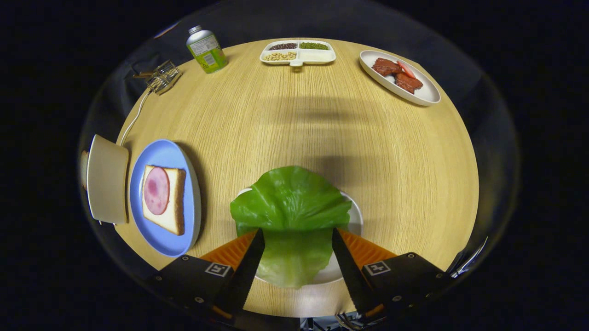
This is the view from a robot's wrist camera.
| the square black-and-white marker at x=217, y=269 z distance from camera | 6.1 centimetres. |
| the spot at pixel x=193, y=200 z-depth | 14.6 centimetres. |
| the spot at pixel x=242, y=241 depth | 11.6 centimetres. |
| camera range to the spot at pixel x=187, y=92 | 23.4 centimetres. |
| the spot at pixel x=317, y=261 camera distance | 13.7 centimetres. |
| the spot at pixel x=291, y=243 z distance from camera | 14.1 centimetres. |
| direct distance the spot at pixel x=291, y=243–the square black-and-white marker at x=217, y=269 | 9.1 centimetres. |
